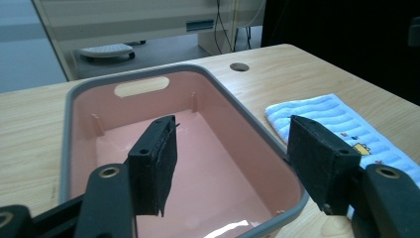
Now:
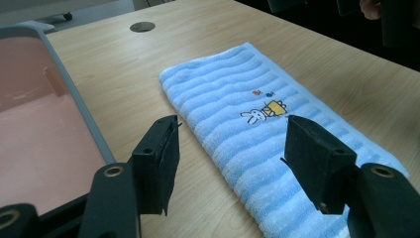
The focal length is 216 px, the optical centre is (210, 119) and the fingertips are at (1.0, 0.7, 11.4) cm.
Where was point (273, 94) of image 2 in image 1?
[358, 138]
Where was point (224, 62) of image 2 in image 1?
[314, 107]
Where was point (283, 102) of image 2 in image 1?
[367, 146]
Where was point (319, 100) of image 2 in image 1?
[398, 149]
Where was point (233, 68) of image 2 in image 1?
[322, 112]
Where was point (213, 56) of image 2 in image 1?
[305, 100]
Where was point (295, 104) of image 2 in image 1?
[378, 149]
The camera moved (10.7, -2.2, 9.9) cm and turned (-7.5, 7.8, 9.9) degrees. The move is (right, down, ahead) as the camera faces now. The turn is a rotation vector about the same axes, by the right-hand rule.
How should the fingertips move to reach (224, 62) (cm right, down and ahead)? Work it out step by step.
Match in image 1: (314, 107)
Lens distortion: small
Corrected for the turn = (314, 107) rotated by (7.5, -7.8, -9.9) degrees = (276, 65)
Shift in x = 276 - 224 = 52 px
Pixels from centre = 276 - 210 = 66 px
Depth = (focal length × move right - pixels from centre × move ahead) / shift = (216 × 10.7 - 66 × 9.9) / 52 = (2311.2 - 653.4) / 52 = 1657.8 / 52 = 31.9 cm
Right of the camera = (x - centre x) × depth / focal length = (224 - 210) × 31.9 / 216 = 2.1 cm
Down from the camera = (y - centre y) × depth / focal length = (62 - 119) × 31.9 / 216 = -8.4 cm
Offset = (right, down, depth) - fingertips = (2.1, -8.4, 31.9) - (1.0, 0.7, 11.4) = (1.1, -9.1, 20.5) cm
Between the fingers? no
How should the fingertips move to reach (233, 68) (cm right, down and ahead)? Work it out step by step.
Match in image 1: (322, 112)
Lens distortion: small
Corrected for the turn = (322, 112) rotated by (7.5, -7.8, -9.9) degrees = (284, 69)
Shift in x = 284 - 233 = 51 px
Pixels from centre = 284 - 210 = 74 px
Depth = (focal length × move right - pixels from centre × move ahead) / shift = (216 × 10.7 - 74 × 9.9) / 51 = (2311.2 - 732.6) / 51 = 1578.6 / 51 = 31.0 cm
Right of the camera = (x - centre x) × depth / focal length = (233 - 210) × 31.0 / 216 = 3.3 cm
Down from the camera = (y - centre y) × depth / focal length = (68 - 119) × 31.0 / 216 = -7.3 cm
Offset = (right, down, depth) - fingertips = (3.3, -7.3, 31.0) - (1.0, 0.7, 11.4) = (2.3, -8.0, 19.6) cm
Between the fingers? no
